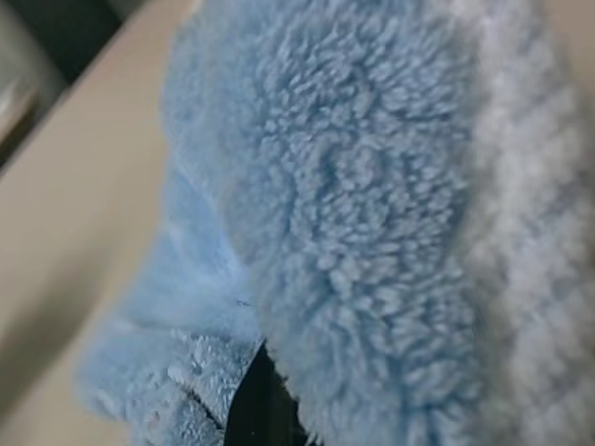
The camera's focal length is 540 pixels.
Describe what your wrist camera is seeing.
A fluffy light blue fabric with a paler whitish part fills most of the close-up view, with a blurry beige surface behind it.
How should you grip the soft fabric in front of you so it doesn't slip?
Pinch a thick fold firmly
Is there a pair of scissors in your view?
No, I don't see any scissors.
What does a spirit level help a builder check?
Whether a surface is level
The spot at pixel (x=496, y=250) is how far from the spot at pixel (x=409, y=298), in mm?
14 mm
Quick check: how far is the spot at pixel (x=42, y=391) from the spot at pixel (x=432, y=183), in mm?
309 mm
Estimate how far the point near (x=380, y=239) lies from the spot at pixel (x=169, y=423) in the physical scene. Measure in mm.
66 mm
